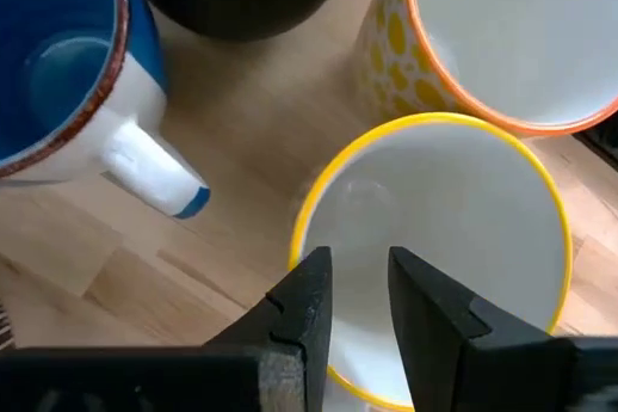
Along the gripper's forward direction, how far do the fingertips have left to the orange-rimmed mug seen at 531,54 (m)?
0.053
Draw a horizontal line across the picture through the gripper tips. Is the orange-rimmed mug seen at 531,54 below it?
no
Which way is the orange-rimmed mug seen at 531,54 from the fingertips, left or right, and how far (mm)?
65 right
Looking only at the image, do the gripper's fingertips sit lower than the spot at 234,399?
no
